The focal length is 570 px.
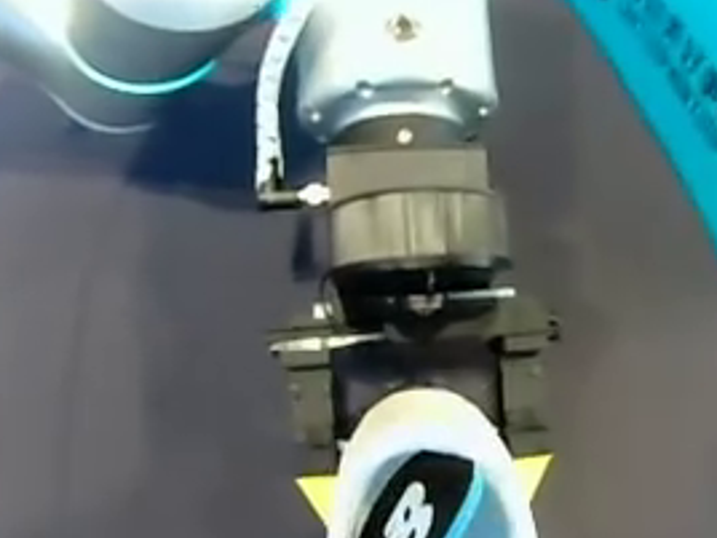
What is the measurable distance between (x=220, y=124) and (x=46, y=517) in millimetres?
292

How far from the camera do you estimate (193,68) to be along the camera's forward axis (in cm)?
28.6

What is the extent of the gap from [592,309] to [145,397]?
0.901ft

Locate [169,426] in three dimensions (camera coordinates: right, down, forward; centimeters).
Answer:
(-11.4, 8.8, 31.3)

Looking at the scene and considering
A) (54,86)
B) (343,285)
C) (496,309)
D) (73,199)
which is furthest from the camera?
(73,199)

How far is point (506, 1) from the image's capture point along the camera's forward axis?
427 millimetres

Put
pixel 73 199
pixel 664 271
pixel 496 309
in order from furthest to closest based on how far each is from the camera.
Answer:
pixel 73 199, pixel 664 271, pixel 496 309

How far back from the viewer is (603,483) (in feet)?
0.895

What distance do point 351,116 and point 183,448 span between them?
0.673ft

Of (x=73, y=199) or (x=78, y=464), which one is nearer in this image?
(x=78, y=464)

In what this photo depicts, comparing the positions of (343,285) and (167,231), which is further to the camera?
(167,231)

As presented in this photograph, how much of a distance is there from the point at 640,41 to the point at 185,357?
0.366 metres

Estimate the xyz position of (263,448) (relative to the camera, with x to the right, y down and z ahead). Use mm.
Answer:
(-55, 98, 302)

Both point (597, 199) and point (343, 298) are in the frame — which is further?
point (597, 199)

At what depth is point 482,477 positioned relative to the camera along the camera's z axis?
0.615 feet

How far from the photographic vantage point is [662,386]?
29.0cm

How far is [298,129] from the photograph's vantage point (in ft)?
1.262

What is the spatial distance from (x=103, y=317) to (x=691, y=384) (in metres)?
0.374

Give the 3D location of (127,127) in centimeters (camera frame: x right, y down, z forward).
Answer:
(-14.4, -9.5, 32.6)

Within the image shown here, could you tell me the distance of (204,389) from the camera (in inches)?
12.58

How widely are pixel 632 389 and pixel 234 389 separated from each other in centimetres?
23.2

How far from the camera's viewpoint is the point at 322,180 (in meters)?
0.366

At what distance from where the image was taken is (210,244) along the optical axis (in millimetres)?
358
